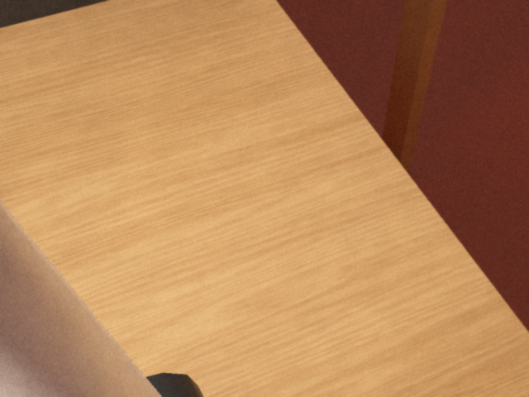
I need the actual distance from the spot at [179, 380] to the spot at [220, 263], not the on-screen one. Report lengths in millimeters.
221
What's the distance between the spot at [280, 12] and the spot at [18, 88] in millimeters?
340
Along the viewing direction, how far away is the spot at [18, 88] in millimeters?
806
Compute the depth of the spot at [165, 386] in camera coordinates. Report lengths in millimeters.
417
